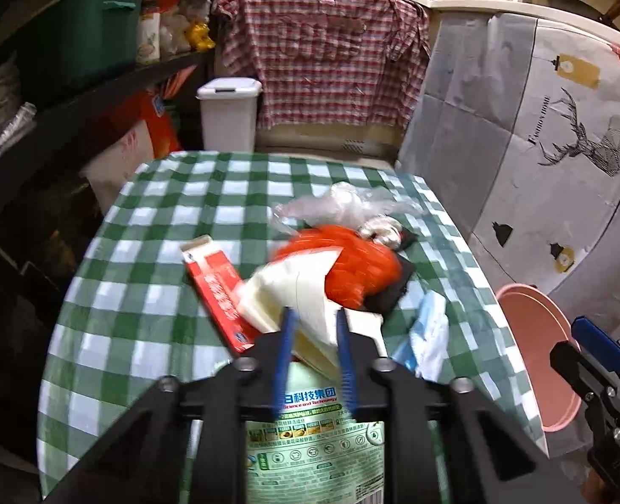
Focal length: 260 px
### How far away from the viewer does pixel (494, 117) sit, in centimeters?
Roughly 48.3 cm.

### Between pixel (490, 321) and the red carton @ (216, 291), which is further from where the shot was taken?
Pixel (490, 321).

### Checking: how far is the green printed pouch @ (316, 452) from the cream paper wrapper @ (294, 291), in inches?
Roughly 3.6 in.

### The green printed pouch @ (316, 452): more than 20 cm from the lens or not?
No.

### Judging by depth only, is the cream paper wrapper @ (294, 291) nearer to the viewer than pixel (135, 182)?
Yes.

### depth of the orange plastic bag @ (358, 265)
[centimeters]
Roughly 16.8 cm.

